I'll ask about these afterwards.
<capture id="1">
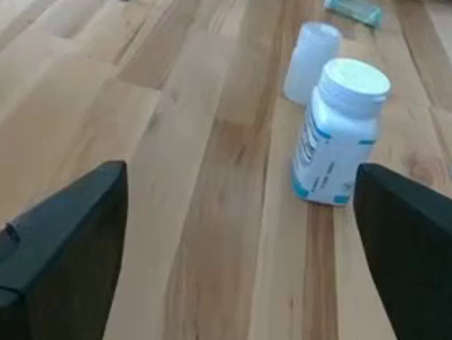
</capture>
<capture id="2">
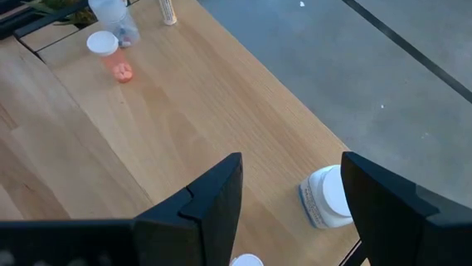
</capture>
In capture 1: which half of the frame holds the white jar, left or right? right
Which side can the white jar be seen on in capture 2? right
